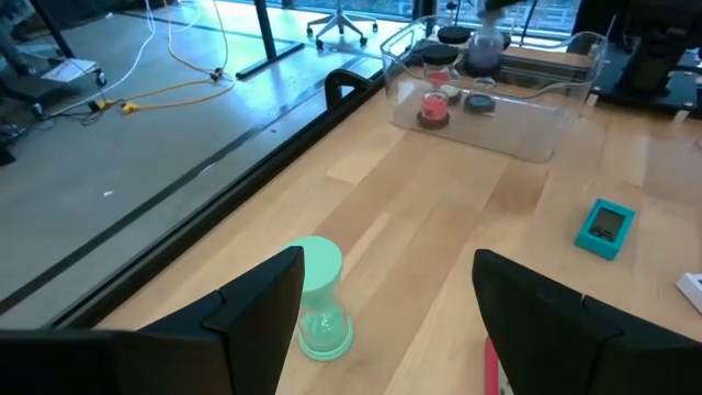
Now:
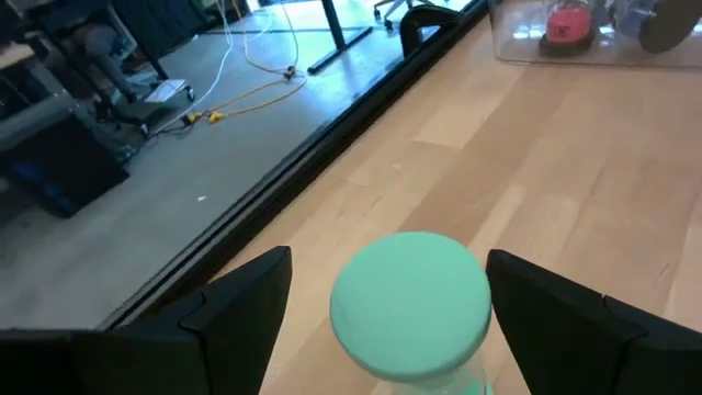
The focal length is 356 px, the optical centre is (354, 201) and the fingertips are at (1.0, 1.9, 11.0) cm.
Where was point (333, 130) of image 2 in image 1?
[269, 160]
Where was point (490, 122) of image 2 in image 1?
[378, 168]
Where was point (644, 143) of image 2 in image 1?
[461, 194]
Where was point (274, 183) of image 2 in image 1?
[218, 199]
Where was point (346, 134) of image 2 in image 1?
[278, 164]
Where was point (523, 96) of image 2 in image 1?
[402, 151]
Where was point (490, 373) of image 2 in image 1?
[350, 310]
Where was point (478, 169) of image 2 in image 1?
[365, 200]
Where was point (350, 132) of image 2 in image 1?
[281, 163]
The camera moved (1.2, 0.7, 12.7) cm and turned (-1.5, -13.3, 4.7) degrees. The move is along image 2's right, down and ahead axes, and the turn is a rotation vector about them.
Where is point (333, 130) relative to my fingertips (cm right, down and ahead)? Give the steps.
In image 1: (269, 160)
Lens distortion: small
With the camera's turn undone = (269, 160) rotated by (1.5, 13.3, -4.7) degrees = (350, 155)
Shift in y = 155 − 130 = 25 px
Pixels from centre = 155 − 201 = -46 px
Depth = (focal length × move down − pixels from centre × move ahead) / shift = (356 × 0.7 − (-46) × 12.7) / 25 = (249.2 − (-584.2)) / 25 = 833.4 / 25 = 33.3 cm
Right of the camera = (x − centre x) × depth / focal length = (333 − 354) × 33.3 / 356 = -2.0 cm
Down from the camera = (y − centre y) × depth / focal length = (130 − 201) × 33.3 / 356 = -6.6 cm
Offset = (right, down, depth) − fingertips = (-2.0, -6.6, 33.3) − (1.0, 1.9, 11.0) = (-3.0, -8.5, 22.3) cm
Between the fingers? no
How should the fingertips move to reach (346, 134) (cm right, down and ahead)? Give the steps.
In image 1: (278, 164)
Lens distortion: small
With the camera's turn undone = (278, 164) rotated by (1.5, 13.3, -4.7) degrees = (358, 158)
Shift in y = 158 − 134 = 24 px
Pixels from centre = 158 − 201 = -43 px
Depth = (focal length × move down − pixels from centre × move ahead) / shift = (356 × 0.7 − (-43) × 12.7) / 24 = (249.2 − (-546.1)) / 24 = 795.3 / 24 = 33.1 cm
Right of the camera = (x − centre x) × depth / focal length = (346 − 354) × 33.1 / 356 = -0.7 cm
Down from the camera = (y − centre y) × depth / focal length = (134 − 201) × 33.1 / 356 = -6.2 cm
Offset = (right, down, depth) − fingertips = (-0.7, -6.2, 33.1) − (1.0, 1.9, 11.0) = (-1.7, -8.1, 22.1) cm
Between the fingers? no
